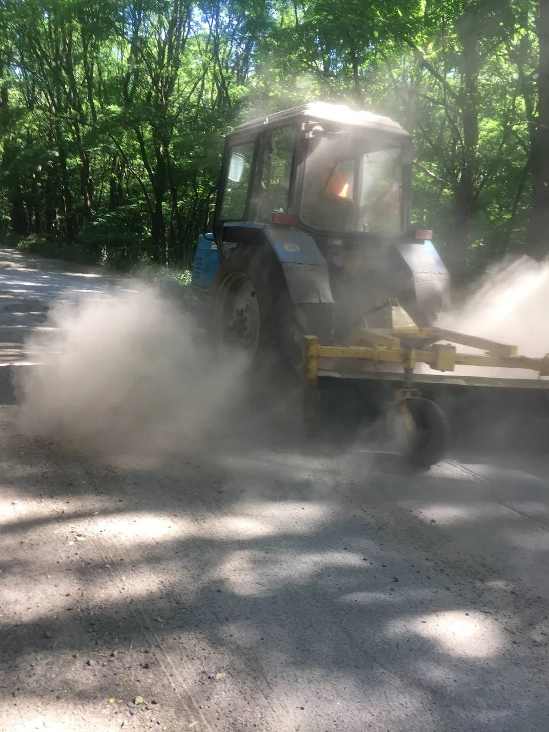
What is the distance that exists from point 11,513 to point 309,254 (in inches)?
123

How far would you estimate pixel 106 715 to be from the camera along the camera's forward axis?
229 cm

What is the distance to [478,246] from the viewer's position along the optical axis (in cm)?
1730

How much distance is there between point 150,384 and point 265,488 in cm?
256

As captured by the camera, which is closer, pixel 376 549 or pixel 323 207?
pixel 376 549

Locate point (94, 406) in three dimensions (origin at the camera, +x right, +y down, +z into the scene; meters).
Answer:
(-1.55, 0.35, 5.85)

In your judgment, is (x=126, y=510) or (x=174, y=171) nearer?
(x=126, y=510)

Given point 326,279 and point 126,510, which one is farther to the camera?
point 326,279

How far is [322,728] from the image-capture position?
7.51 ft

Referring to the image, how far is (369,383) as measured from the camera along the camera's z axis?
5.11m

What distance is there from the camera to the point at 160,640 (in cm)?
270

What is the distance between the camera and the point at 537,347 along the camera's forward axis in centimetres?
648

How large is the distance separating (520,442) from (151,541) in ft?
10.8

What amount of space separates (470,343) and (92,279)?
15.9 metres

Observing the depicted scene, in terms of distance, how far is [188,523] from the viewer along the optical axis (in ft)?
12.4

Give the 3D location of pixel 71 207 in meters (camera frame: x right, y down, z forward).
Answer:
(-9.13, -7.13, 30.44)

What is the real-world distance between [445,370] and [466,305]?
2812 mm

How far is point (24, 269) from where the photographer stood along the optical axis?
71.0ft

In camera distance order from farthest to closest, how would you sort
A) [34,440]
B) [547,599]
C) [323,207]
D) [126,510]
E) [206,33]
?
[206,33]
[323,207]
[34,440]
[126,510]
[547,599]

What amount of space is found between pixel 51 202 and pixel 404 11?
2536cm

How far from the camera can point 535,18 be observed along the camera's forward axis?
1167cm

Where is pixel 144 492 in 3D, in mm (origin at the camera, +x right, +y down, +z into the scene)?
(-800, 783, 4188)

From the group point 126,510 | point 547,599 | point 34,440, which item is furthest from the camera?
point 34,440
